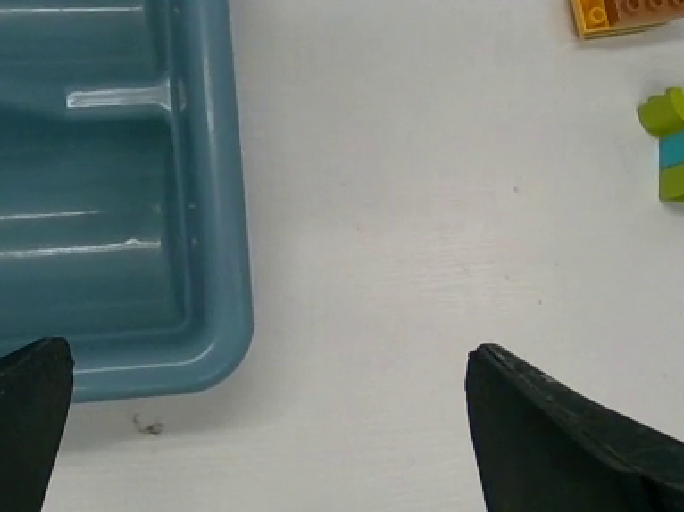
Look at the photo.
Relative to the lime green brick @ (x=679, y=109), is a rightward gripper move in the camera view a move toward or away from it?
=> toward
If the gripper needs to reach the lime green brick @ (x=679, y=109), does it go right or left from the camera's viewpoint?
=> right
